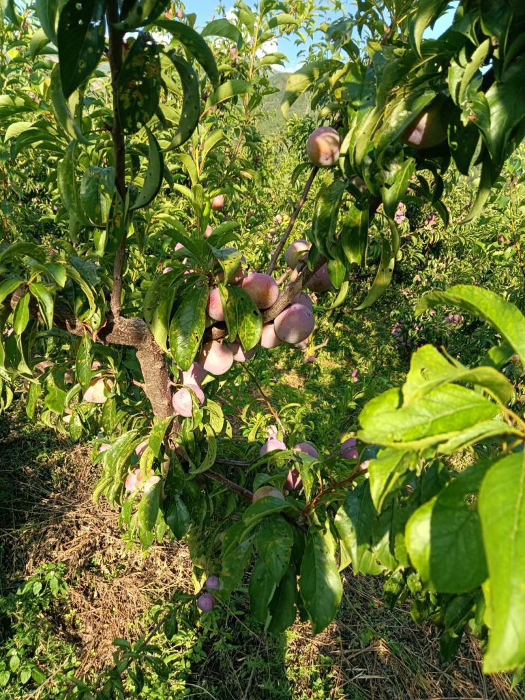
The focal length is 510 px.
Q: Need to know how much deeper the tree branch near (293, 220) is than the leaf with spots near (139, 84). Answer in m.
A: 0.229 metres
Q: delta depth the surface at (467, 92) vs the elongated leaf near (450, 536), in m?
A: 0.107 metres
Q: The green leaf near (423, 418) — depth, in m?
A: 0.289 metres
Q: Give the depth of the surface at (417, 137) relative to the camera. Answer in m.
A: 0.448 metres
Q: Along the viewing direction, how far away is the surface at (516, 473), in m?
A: 0.253 metres
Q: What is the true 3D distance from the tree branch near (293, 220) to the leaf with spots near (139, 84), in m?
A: 0.273 metres
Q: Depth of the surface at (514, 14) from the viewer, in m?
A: 0.362 metres
